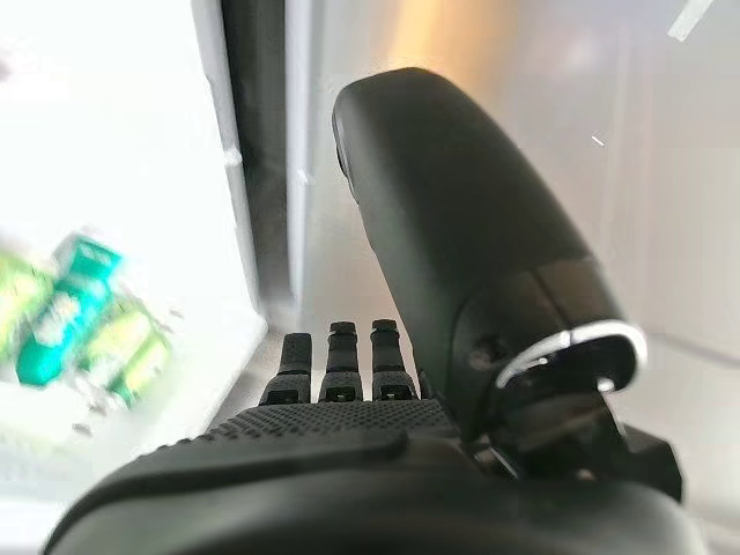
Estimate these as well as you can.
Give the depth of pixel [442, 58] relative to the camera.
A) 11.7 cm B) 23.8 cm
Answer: B
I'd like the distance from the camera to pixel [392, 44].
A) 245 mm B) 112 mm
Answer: A
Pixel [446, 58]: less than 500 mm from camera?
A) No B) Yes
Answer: B
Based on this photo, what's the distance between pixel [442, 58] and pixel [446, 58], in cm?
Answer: 0.3 cm
